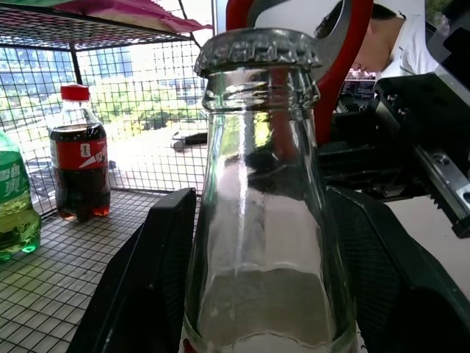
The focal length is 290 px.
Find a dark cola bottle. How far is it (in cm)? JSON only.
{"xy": [77, 135], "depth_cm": 32.9}
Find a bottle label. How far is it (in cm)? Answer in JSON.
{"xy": [76, 154], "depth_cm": 33.1}
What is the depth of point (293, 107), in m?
0.076
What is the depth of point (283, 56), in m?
0.071
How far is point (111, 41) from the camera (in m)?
0.362
